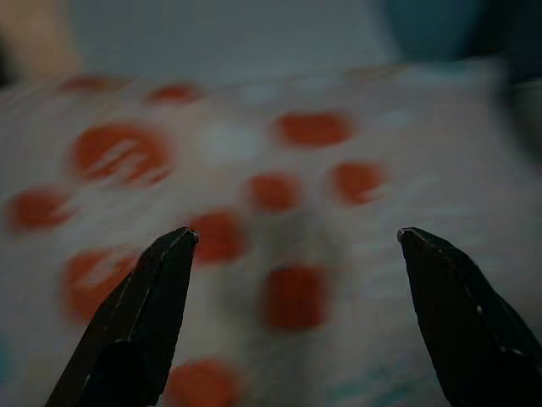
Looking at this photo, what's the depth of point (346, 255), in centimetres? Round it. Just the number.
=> 29
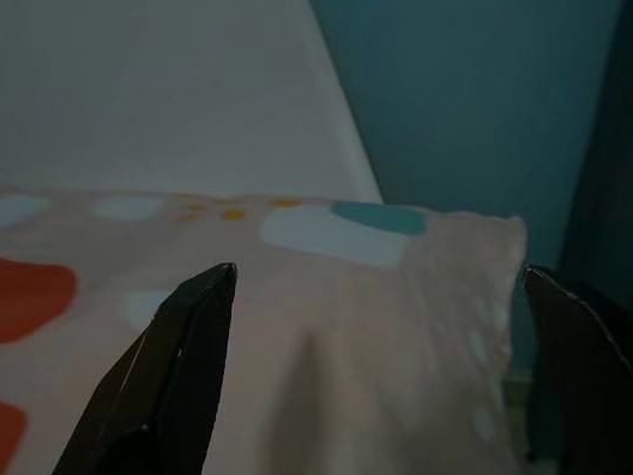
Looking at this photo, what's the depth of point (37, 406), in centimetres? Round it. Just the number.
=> 17
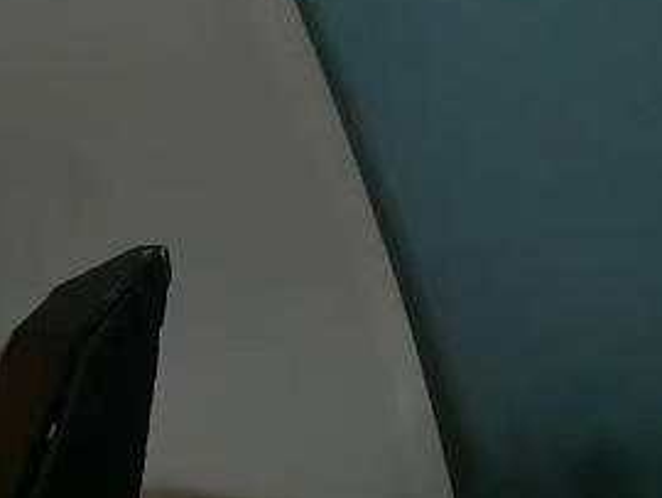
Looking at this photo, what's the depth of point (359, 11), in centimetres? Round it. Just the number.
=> 41
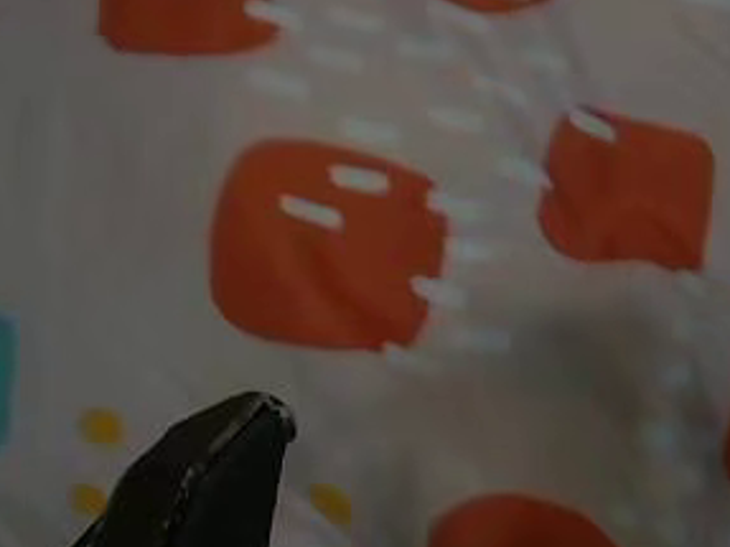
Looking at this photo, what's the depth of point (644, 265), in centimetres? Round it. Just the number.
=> 30
